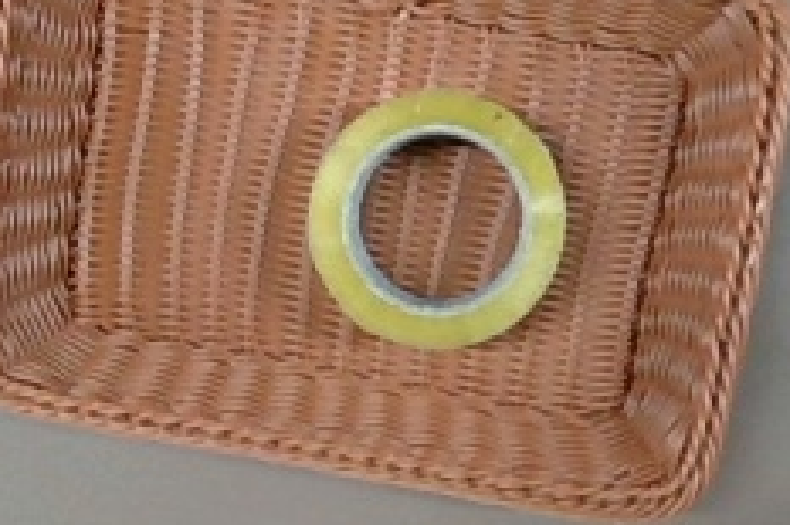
Between the brown basket at [191, 15] and the tape roll, which is tinier in actual size?
A: the tape roll B: the brown basket
A: the tape roll
Horizontal direction for moving the brown basket at [191, 15] to the tape roll? (left/right)
A: right B: left
A: right
Measured from the brown basket at [191, 15], is the tape roll up or down in the camera frame?
A: down B: up
A: down
